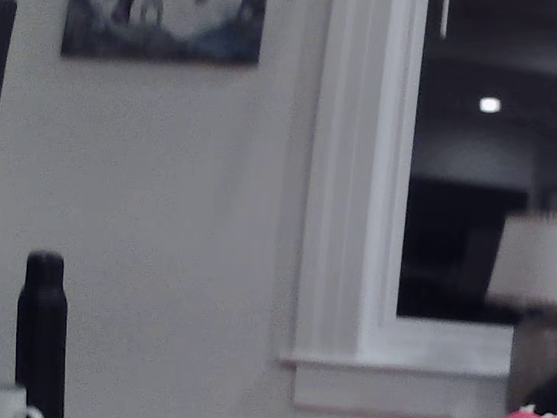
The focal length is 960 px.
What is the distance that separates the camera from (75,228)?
1552 mm

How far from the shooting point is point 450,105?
155.9 cm

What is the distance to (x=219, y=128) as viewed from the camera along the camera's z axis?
1546 mm

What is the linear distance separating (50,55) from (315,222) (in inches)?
21.84

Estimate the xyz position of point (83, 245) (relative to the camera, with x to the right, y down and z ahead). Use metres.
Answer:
(-0.334, 0.058, 1.549)

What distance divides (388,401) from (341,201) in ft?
1.082

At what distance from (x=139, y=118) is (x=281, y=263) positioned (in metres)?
0.341

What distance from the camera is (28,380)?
0.817m

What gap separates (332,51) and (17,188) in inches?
23.23

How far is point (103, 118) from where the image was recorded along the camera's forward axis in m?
1.562

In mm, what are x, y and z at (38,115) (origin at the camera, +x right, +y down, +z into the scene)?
(-427, -162, 1571)

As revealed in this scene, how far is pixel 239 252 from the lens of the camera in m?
1.531

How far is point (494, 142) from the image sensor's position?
61.06 inches

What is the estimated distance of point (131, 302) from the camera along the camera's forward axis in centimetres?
153.8

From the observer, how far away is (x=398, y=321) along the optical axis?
4.944ft

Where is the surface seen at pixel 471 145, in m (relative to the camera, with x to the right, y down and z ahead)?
(0.319, -0.106, 1.552)

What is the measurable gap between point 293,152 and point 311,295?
0.233m

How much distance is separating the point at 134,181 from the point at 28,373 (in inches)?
29.81
